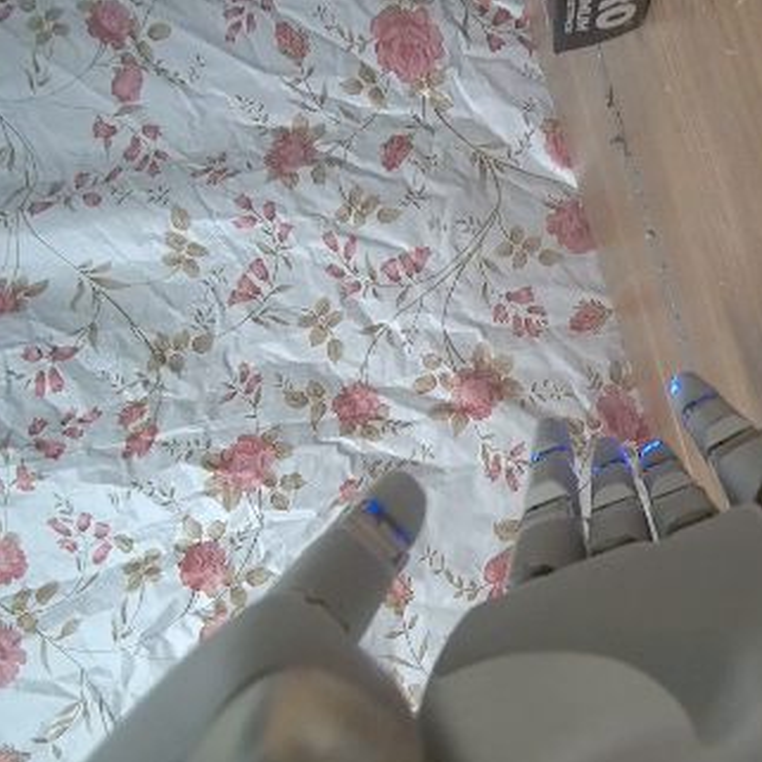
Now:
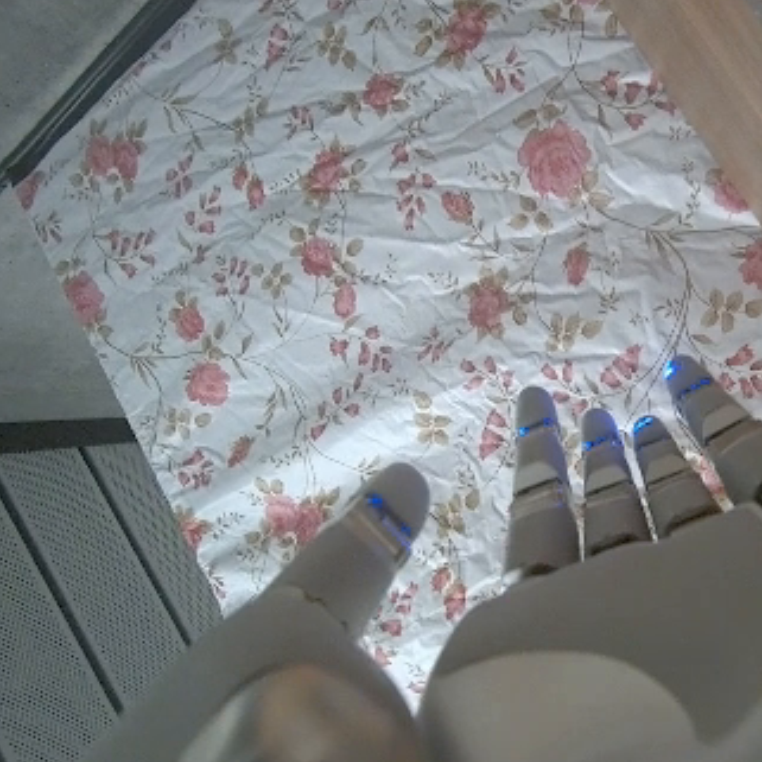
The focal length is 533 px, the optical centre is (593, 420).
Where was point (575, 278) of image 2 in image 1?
[389, 163]
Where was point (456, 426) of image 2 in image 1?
[213, 261]
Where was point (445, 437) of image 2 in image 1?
[195, 269]
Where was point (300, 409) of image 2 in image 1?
[28, 178]
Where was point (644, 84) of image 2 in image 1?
[514, 15]
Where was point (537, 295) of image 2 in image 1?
[345, 162]
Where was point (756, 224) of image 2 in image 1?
[574, 185]
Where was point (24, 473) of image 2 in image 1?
out of view
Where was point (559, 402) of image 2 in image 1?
[333, 276]
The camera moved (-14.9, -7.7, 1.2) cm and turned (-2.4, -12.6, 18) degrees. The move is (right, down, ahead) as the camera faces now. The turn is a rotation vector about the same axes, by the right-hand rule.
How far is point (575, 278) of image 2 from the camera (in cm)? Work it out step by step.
In image 1: (389, 163)
Lens distortion: small, but non-square pixels can throw off triangulation
Estimated depth ≈ 61.7 cm
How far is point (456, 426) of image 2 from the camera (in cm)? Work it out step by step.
In image 1: (213, 261)
Lens distortion: small, but non-square pixels can throw off triangulation
Estimated depth ≈ 64.6 cm
